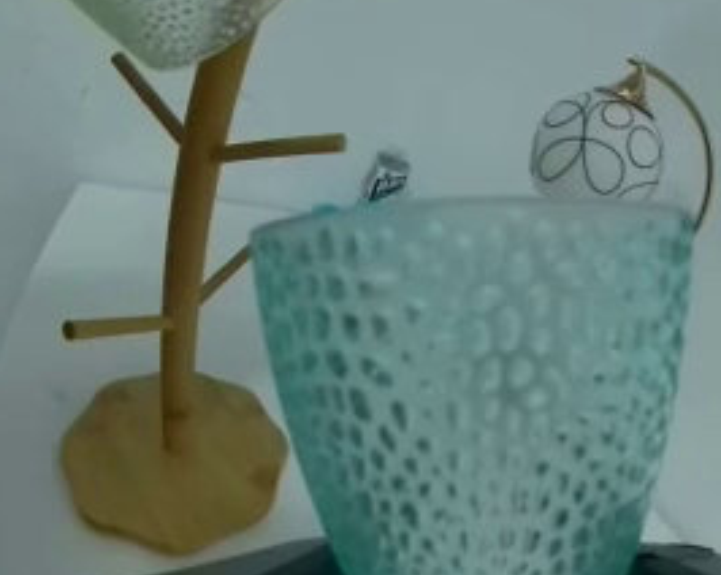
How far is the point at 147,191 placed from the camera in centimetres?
67.2

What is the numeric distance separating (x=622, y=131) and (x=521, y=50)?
0.440 metres

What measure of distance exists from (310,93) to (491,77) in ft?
1.054

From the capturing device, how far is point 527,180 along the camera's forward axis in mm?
584

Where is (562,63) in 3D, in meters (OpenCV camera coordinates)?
(0.288, -0.358, 0.546)

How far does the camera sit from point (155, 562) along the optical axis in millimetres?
217

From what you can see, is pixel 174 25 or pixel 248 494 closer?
pixel 174 25

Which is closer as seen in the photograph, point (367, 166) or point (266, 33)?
point (266, 33)

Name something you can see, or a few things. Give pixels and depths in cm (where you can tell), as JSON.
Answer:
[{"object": "tree", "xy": [180, 334], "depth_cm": 23.5}, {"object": "teal dotted cup", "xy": [475, 427]}]

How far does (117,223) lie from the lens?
556 mm

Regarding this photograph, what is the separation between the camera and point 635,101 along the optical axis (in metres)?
0.301

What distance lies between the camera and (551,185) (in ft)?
1.121

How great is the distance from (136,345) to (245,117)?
43.7 cm

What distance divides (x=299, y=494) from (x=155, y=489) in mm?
100

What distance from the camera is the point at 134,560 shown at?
21.5 cm

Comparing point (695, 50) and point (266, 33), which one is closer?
point (695, 50)

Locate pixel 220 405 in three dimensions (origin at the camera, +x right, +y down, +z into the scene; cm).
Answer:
(-11.5, 9.2, 33.0)

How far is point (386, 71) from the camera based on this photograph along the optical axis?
0.696m
